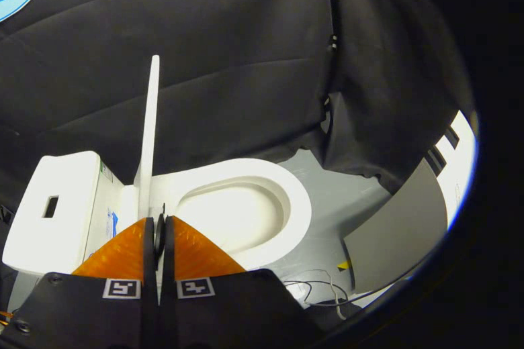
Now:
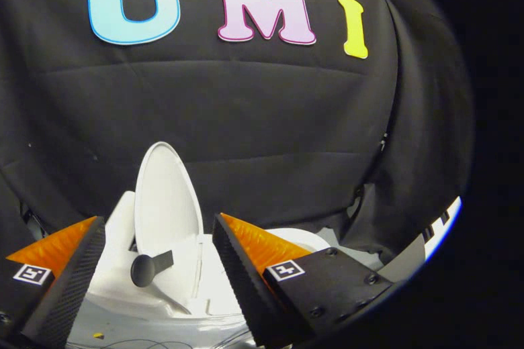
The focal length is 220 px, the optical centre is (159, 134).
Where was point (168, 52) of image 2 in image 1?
[40, 12]
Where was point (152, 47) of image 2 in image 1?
[23, 14]
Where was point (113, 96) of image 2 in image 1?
[6, 72]
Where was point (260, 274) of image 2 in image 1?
on the gripper
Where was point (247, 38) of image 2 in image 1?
out of view
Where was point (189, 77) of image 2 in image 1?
[66, 27]
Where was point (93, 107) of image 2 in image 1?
out of view
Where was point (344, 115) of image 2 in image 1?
[270, 21]
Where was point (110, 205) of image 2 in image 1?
hidden
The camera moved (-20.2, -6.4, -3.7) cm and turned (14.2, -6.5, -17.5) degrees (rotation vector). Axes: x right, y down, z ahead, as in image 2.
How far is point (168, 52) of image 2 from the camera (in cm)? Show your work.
Same point in image 1: (40, 12)
Lens distortion: too large to triangulate
Depth by eye ≈ 64.1 cm
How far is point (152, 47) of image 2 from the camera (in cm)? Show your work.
Same point in image 1: (23, 14)
Lens distortion: too large to triangulate
Depth by eye ≈ 63.6 cm
